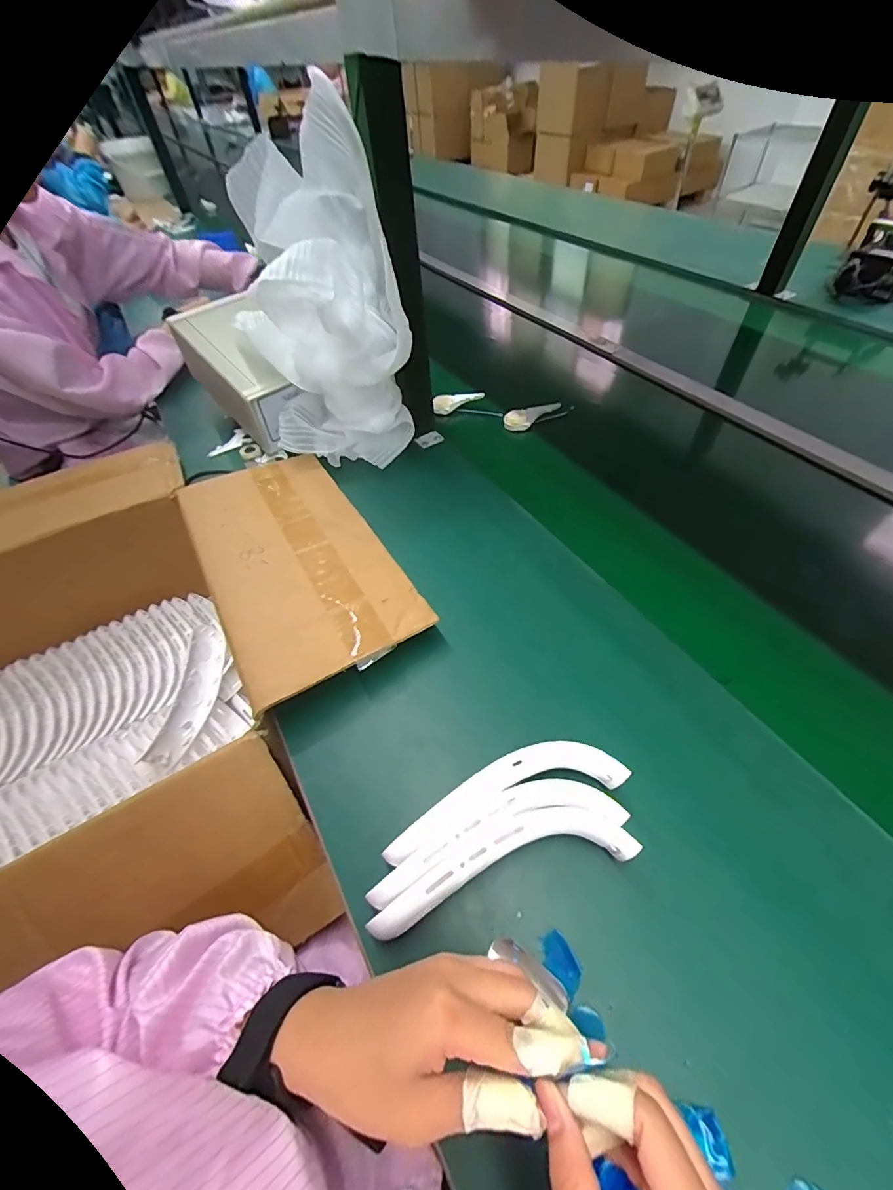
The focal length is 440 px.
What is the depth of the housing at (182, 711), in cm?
60.5
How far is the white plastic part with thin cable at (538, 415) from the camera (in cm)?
75.2
